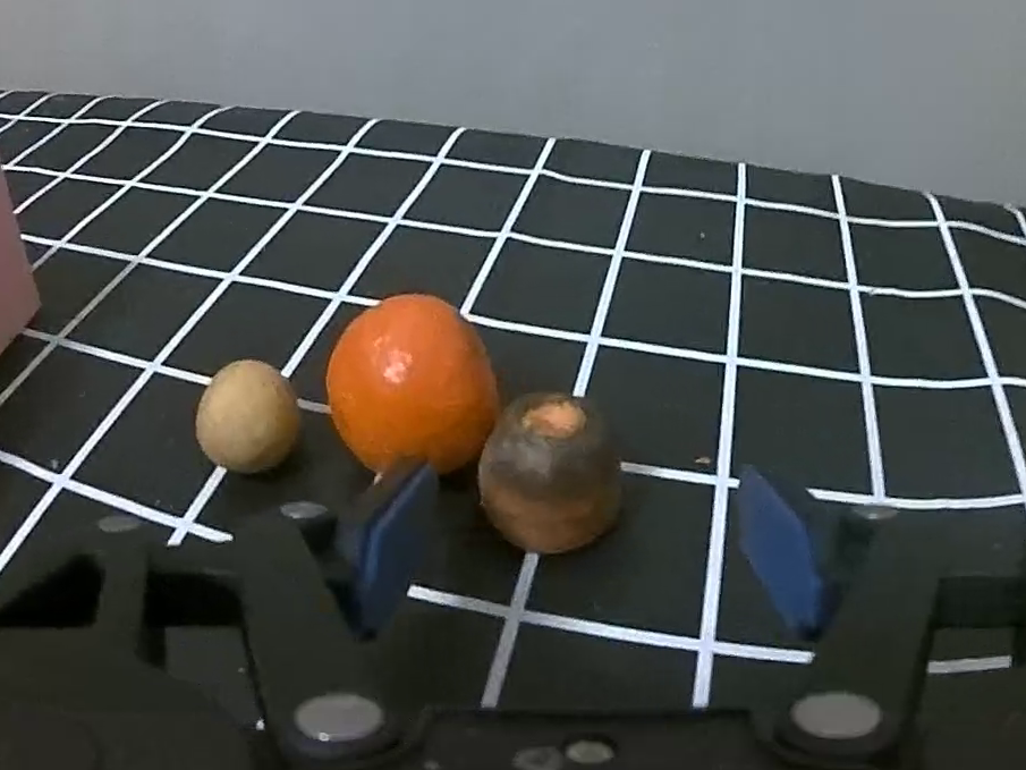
Point to the table, then give the depth in meters. Format: JSON
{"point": [838, 323], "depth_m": 0.246}
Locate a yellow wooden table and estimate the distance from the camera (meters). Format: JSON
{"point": null, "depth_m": null}
Give the pixel coordinates of a small tan ball. Format: JSON
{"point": [248, 416]}
